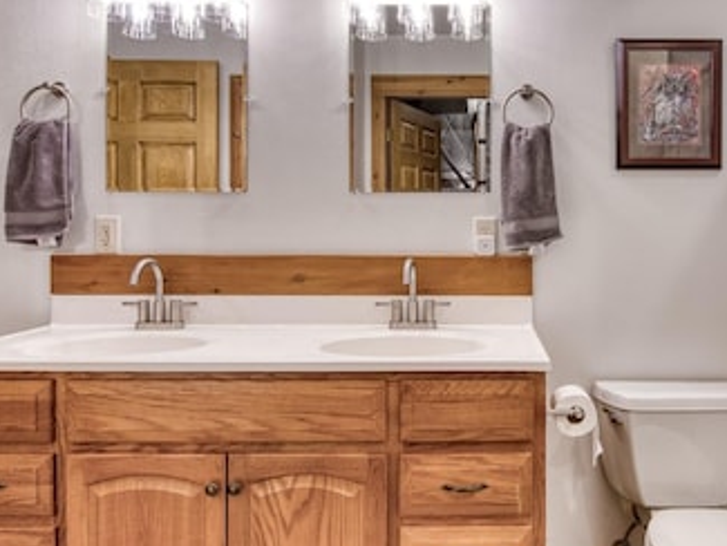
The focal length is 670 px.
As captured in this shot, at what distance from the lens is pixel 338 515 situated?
1.63 meters

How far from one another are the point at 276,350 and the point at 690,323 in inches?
50.4

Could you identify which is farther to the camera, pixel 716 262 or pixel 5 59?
pixel 5 59

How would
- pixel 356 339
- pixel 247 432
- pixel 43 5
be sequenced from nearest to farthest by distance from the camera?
1. pixel 247 432
2. pixel 356 339
3. pixel 43 5

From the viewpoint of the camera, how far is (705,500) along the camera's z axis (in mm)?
1778

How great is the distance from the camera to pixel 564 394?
1.87 meters

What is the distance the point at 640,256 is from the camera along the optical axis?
6.73 feet

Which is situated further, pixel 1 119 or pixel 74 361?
pixel 1 119

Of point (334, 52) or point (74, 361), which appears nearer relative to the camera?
point (74, 361)

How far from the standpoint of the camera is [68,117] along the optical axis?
2.34m

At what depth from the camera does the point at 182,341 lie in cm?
209

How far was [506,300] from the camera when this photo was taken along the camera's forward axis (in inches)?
82.7

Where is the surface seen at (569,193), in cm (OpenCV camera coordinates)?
(66, -25, 208)

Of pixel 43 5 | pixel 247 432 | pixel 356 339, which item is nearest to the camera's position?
pixel 247 432

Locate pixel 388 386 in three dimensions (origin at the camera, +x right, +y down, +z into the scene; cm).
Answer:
(7, 27, 162)

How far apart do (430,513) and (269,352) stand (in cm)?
56

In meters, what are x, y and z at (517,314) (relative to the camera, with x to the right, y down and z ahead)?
(0.50, 0.13, 2.10)

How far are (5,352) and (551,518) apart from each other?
5.31 feet

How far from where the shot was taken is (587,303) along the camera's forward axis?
6.83 ft

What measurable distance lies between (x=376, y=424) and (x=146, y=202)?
1.14m

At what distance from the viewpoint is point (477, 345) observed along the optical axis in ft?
6.19

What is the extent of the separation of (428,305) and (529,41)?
900mm

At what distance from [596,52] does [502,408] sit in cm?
121
